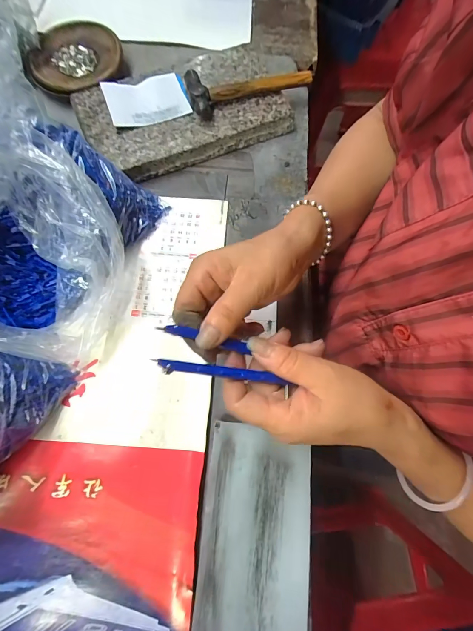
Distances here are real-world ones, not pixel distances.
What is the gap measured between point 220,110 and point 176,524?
17.74 inches

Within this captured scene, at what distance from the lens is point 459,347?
19.9 centimetres

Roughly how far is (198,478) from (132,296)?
191mm

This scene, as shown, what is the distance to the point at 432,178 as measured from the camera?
0.207 meters

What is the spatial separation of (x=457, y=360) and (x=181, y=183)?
13.21 inches

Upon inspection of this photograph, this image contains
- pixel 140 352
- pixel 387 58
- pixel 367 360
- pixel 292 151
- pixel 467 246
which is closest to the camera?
pixel 467 246

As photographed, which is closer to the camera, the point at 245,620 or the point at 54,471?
the point at 245,620

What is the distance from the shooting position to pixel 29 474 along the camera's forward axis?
28.9 centimetres

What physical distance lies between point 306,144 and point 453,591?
0.683 metres

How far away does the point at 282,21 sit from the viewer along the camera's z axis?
0.484 metres

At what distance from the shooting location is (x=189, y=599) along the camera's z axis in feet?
0.846

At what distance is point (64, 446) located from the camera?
29.6 centimetres

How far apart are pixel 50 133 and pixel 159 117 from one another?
13.7 centimetres

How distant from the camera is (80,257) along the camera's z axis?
29.9 cm

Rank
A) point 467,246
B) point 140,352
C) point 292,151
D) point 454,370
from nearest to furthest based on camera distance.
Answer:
point 467,246 < point 454,370 < point 140,352 < point 292,151

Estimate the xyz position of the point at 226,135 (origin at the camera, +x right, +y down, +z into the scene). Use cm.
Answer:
(-1.2, -21.6, 38.0)

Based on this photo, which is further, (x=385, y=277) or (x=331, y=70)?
(x=331, y=70)

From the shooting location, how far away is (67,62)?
42.2cm

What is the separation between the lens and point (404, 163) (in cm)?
26.8

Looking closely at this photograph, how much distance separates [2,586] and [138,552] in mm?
115

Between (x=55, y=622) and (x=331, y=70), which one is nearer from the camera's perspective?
(x=55, y=622)

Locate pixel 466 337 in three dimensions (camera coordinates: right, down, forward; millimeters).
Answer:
(143, 14, 196)

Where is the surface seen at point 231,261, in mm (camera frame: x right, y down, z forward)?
(-4, -40, 234)
